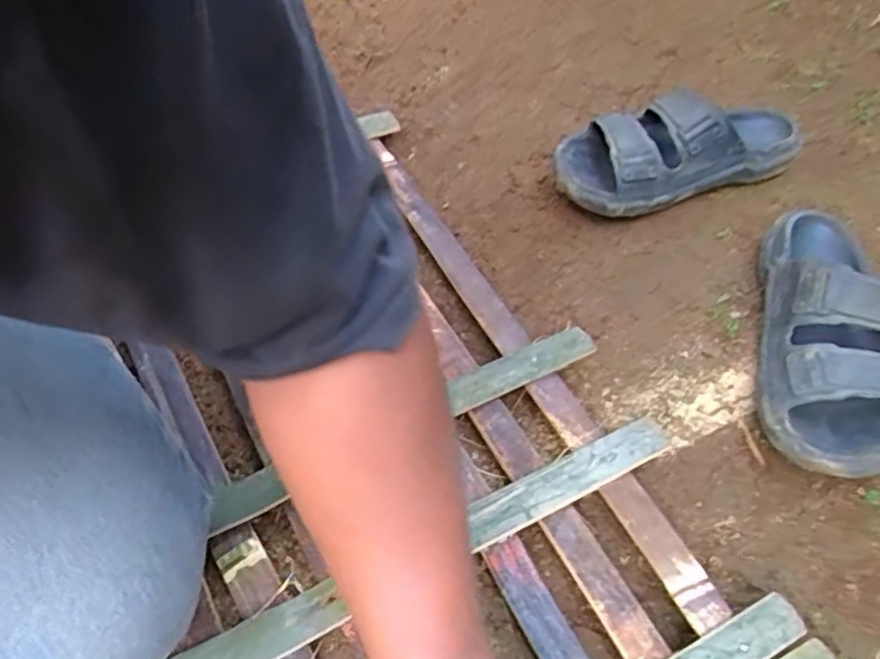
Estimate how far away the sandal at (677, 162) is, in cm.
67.5
